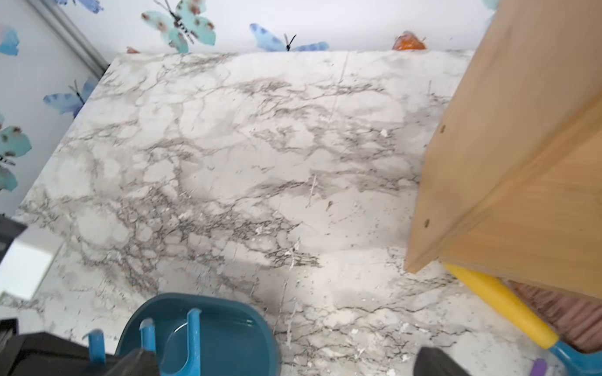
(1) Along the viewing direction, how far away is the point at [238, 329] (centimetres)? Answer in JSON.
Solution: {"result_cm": 31.3}
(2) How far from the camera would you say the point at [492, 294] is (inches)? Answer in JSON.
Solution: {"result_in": 10.8}
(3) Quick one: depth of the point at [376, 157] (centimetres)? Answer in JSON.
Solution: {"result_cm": 38.8}
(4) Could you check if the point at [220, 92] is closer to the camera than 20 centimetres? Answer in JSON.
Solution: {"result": false}
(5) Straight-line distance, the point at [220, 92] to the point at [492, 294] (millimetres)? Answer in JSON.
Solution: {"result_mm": 458}
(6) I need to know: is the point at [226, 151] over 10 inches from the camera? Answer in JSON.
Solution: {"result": true}
